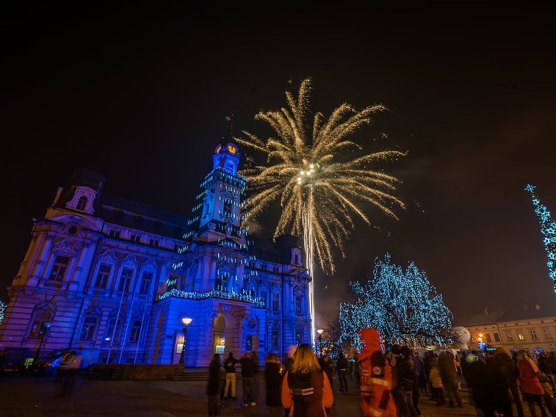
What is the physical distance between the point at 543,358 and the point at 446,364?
4.00 m

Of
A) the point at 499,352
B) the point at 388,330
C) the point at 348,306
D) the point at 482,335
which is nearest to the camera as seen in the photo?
the point at 499,352

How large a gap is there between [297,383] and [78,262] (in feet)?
99.4

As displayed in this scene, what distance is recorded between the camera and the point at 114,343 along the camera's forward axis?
89.1 feet

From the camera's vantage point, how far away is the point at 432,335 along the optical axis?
3045 cm

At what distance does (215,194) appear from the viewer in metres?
35.7

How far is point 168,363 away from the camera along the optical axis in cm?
2639

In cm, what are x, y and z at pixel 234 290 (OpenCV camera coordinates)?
(-485, 929, 3205)

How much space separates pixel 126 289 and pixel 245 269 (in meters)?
14.6

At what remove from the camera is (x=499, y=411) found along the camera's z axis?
17.0ft

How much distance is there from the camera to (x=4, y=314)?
78.9 ft

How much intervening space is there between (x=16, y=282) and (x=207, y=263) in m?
16.0

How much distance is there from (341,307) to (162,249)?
81.5 ft

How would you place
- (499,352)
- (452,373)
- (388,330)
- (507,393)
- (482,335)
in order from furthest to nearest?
(388,330)
(482,335)
(452,373)
(499,352)
(507,393)

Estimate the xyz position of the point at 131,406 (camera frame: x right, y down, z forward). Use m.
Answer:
(-4.80, 6.49, 9.40)

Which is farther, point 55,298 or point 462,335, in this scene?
point 462,335

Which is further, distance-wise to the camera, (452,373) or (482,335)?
(482,335)

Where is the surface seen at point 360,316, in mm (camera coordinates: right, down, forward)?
(10155, 13410, 34609)

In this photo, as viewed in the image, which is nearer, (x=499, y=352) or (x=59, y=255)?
(x=499, y=352)

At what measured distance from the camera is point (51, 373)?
19491 millimetres

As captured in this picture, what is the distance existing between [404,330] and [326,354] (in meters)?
24.7

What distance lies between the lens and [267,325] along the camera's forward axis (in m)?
37.9

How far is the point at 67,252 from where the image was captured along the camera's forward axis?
27.3m
